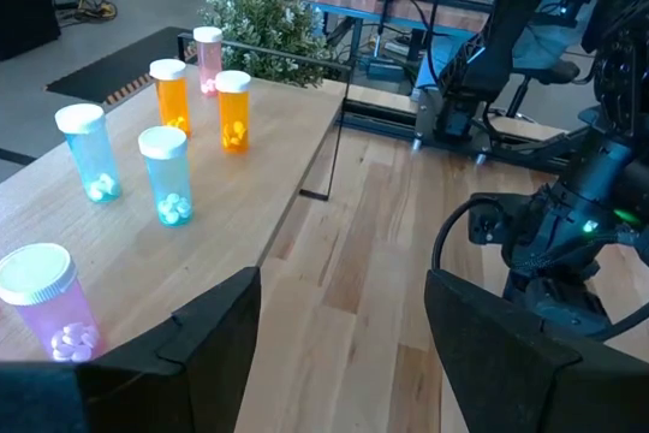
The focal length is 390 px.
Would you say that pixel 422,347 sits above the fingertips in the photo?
No.

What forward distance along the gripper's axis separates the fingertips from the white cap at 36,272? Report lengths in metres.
0.036 metres.

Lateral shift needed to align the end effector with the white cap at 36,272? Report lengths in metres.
0.118 metres to the left.

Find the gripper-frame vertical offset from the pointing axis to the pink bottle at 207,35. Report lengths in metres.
0.095 metres up.

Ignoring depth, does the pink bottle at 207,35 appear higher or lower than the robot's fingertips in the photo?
Higher.

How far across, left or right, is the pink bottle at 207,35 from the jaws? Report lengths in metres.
0.115 metres to the left.

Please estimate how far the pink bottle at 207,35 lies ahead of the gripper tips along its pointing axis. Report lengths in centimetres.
31.4 centimetres.

